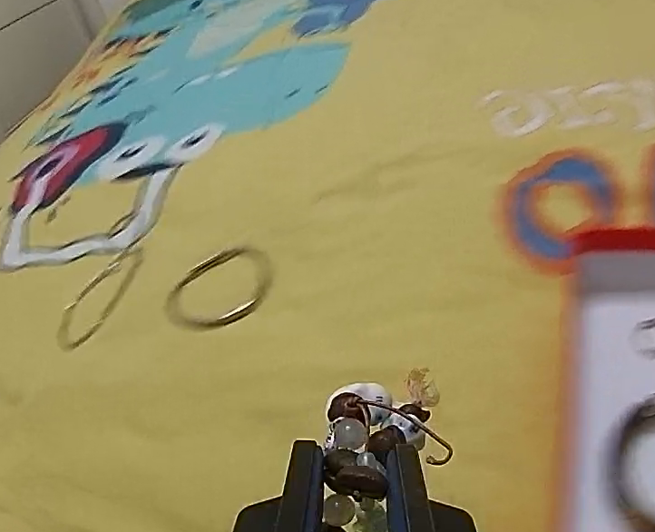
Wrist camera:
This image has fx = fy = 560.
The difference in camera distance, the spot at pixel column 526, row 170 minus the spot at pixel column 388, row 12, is -16.8 in.
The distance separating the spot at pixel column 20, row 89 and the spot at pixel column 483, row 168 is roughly 64.5 in.
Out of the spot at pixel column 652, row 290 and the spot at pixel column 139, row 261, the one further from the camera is the spot at pixel column 139, row 261.
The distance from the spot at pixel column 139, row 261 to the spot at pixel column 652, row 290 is 14.0 in.
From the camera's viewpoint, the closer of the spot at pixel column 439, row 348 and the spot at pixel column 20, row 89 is the spot at pixel column 439, row 348.
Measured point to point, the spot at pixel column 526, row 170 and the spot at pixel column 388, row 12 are 21.1 in apart.
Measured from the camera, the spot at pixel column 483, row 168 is 14.9 in away.
